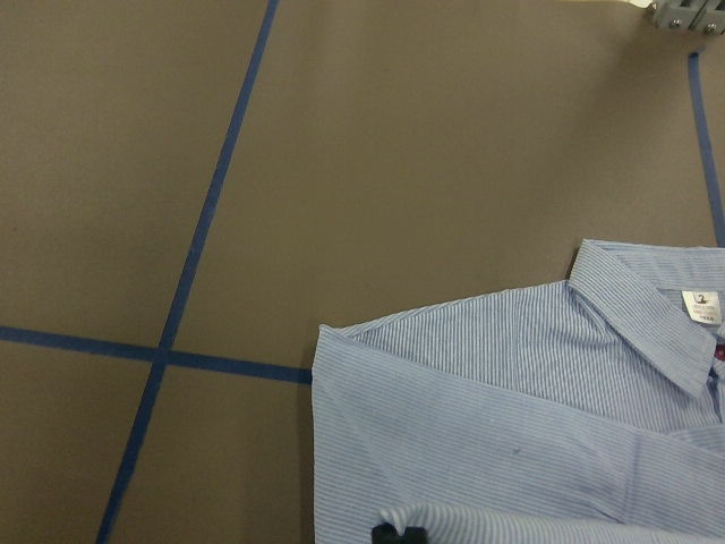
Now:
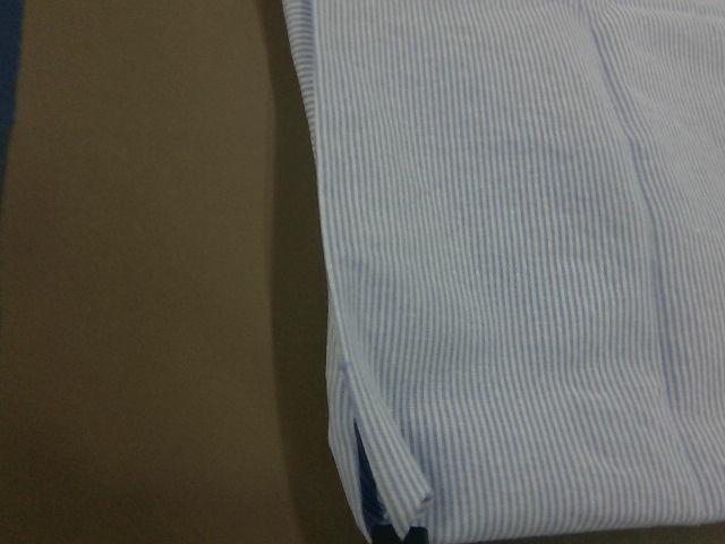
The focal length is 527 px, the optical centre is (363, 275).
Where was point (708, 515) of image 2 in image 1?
out of view
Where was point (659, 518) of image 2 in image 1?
out of view
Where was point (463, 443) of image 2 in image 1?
out of view
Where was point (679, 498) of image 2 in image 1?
out of view
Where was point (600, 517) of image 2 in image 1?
out of view
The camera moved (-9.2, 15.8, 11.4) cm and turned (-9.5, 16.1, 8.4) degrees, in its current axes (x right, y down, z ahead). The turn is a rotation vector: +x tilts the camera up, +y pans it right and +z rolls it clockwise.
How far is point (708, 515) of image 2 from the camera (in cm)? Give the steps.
Match in image 1: out of view, so can't triangulate
Depth ≈ 18.2 cm
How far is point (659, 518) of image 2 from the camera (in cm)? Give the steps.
Match in image 1: out of view, so can't triangulate
Depth ≈ 17.7 cm
